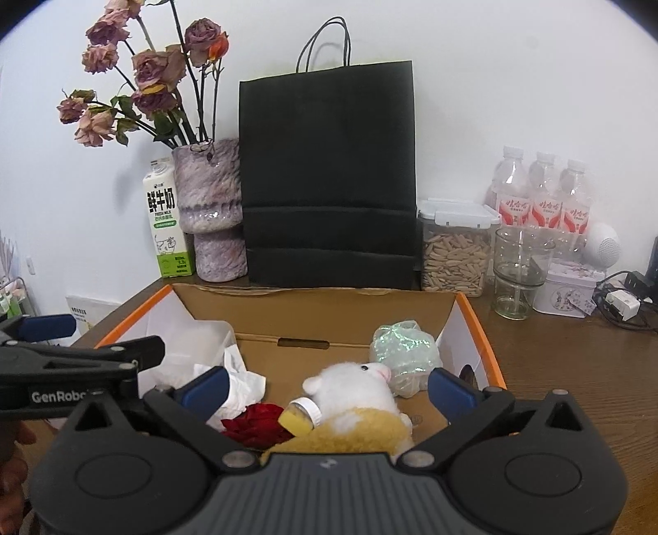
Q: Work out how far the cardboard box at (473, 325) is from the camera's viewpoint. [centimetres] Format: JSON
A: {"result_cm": 23.6}
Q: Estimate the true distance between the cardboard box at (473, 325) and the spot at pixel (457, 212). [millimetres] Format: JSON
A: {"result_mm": 200}
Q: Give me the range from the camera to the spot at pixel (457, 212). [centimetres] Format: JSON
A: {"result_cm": 37.3}
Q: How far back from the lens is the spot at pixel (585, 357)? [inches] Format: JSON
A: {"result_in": 10.8}
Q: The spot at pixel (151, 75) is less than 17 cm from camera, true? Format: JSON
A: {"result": false}
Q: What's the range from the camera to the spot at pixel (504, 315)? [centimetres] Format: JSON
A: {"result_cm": 37.1}
